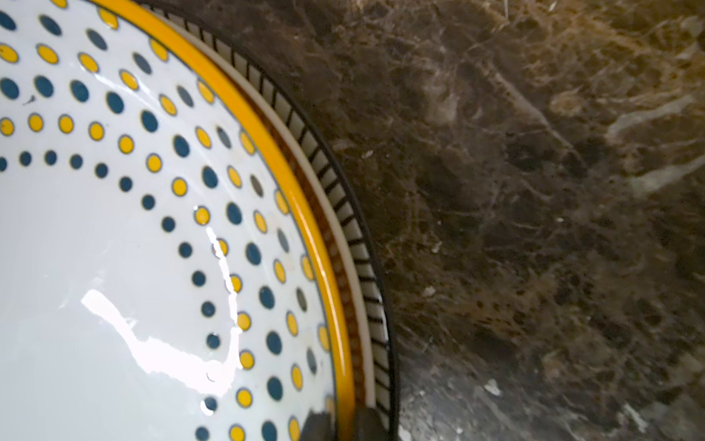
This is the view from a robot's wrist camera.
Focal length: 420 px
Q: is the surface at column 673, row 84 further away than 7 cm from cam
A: Yep
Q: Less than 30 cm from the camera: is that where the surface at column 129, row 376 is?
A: Yep
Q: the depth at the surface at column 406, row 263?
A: I'd estimate 14.2 cm.
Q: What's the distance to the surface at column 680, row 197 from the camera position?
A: Roughly 12.3 cm from the viewpoint.
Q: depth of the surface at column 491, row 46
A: 13.1 cm or so.
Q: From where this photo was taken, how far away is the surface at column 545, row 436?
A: I'd say 13.6 cm.
